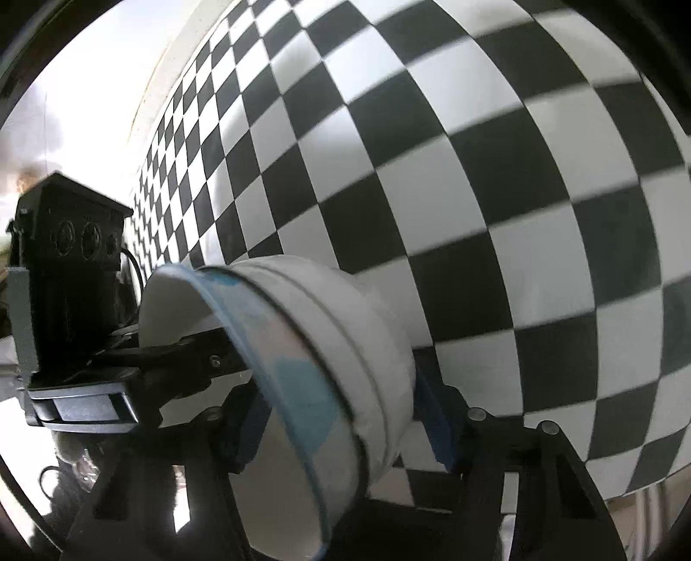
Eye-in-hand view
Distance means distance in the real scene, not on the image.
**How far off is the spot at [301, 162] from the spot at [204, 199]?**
12.4 centimeters

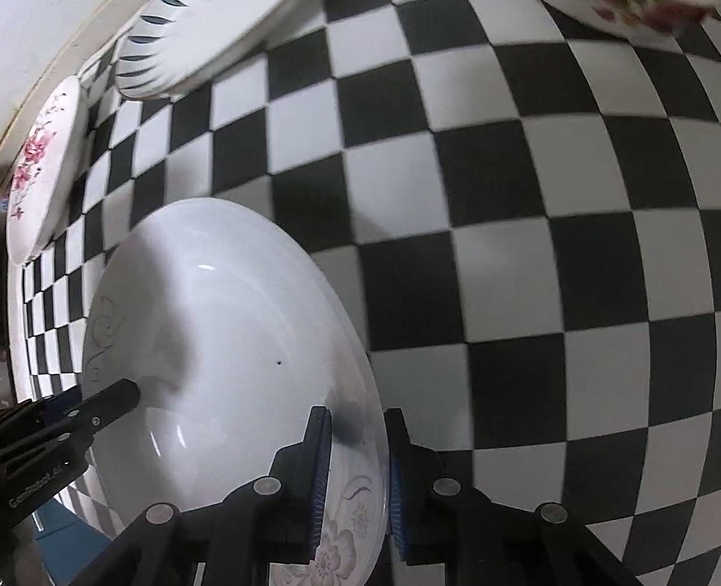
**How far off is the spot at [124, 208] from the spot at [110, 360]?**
10.0 centimeters

